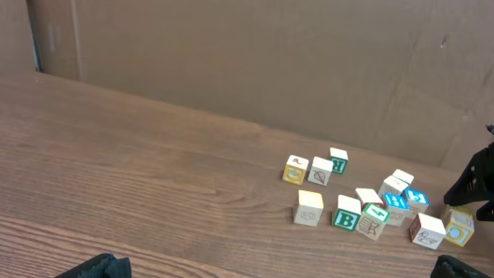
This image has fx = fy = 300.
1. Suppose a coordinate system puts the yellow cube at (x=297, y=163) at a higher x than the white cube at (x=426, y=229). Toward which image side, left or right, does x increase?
left
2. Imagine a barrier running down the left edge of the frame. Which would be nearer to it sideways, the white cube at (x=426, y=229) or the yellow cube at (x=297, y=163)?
the yellow cube
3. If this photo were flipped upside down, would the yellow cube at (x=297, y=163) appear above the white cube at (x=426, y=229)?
no
